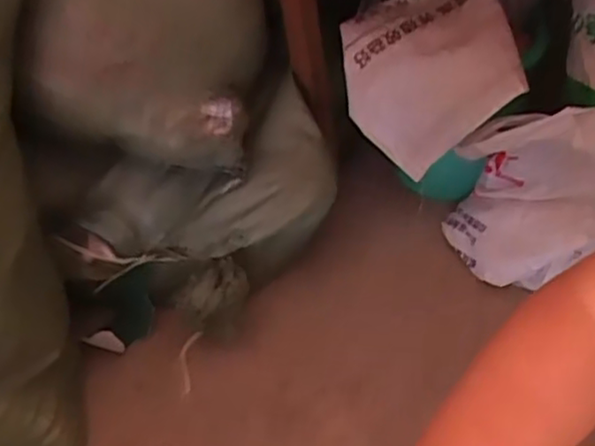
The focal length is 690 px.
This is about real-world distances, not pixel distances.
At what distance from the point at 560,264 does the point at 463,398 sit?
0.796 metres

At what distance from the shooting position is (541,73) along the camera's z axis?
1.140m

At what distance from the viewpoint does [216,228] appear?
3.994ft

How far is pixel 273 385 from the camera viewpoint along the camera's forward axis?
50.89 inches

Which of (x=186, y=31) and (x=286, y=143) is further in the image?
(x=286, y=143)

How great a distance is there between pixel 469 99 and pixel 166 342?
679 millimetres

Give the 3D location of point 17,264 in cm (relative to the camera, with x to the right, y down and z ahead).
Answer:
(-37.9, 5.9, 100.5)

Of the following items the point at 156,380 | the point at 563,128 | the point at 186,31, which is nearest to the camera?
the point at 563,128

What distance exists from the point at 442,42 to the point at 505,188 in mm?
284

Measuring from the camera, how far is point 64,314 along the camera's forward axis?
3.902 feet

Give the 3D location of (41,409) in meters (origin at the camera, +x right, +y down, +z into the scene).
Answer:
(-0.376, 0.278, 1.065)

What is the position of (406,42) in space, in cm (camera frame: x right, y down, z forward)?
(19.3, -31.7, 123.2)

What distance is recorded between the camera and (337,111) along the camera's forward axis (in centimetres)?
128.6

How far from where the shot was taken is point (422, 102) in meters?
1.169

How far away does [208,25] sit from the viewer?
1.131 m

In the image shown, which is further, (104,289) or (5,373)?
(104,289)

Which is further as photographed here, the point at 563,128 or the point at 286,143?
the point at 286,143

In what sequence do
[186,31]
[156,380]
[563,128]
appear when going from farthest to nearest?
[156,380]
[186,31]
[563,128]

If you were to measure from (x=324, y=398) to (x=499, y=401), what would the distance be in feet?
2.449

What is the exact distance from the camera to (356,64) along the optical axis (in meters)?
1.252

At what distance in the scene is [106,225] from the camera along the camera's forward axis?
120.1 cm

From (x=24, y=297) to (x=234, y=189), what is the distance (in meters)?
0.372

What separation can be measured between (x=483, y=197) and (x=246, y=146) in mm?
457
